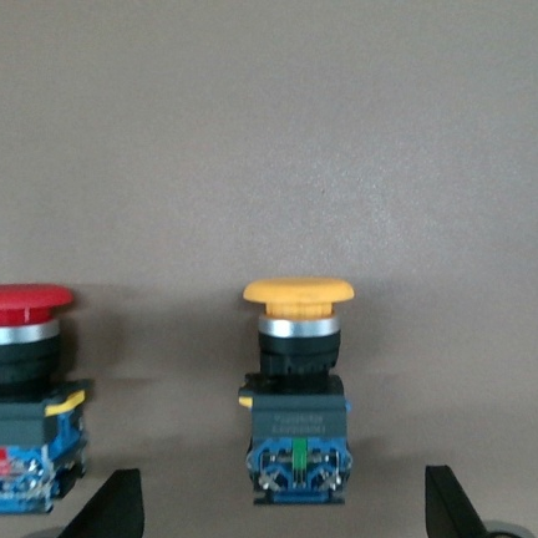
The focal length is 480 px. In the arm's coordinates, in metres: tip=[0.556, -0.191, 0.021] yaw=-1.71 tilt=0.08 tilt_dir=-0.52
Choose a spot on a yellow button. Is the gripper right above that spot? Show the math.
Yellow button: pixel (298, 397)
Going straight down, the gripper lands at: (284, 467)
Error right in the image ≈ 0.005 m
Error up in the image ≈ 0.025 m
Image right, in the arm's axes = (cos(yaw), sin(yaw)) = (cos(-1.71), sin(-1.71)) = (-0.139, -0.990)
Image up, in the arm's axes = (-sin(yaw), cos(yaw)) = (0.990, -0.139)
Move = error right × image right + error up × image up = 0.005 × (-0.139, -0.990) + 0.025 × (0.990, -0.139) = (0.024, -0.008) m
Target = tip + move = (0.556, -0.191) + (0.024, -0.008) = (0.580, -0.199) m
Distance to move = √(0.024² + (-0.008)²) = 0.025 m
Lined up (within 0.02 m)? 0.025 ≥ 0.02, so no
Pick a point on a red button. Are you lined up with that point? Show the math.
Red button: pixel (11, 397)
Going straight down, the gripper lands at: (284, 467)
Error right in the image ≈ -0.097 m
Error up in the image ≈ 0.026 m
Image right, in the arm's axes = (cos(yaw), sin(yaw)) = (cos(-1.71), sin(-1.71)) = (-0.139, -0.990)
Image up, in the arm's axes = (-sin(yaw), cos(yaw)) = (0.990, -0.139)
Move = error right × image right + error up × image up = -0.097 × (-0.139, -0.990) + 0.026 × (0.990, -0.139) = (0.039, 0.092) m
Target = tip + move = (0.556, -0.191) + (0.039, 0.092) = (0.595, -0.099) m
Distance to move = √(0.039² + 0.092²) = 0.100 m
Lined up (within 0.02 m)? 0.100 ≥ 0.02, so no
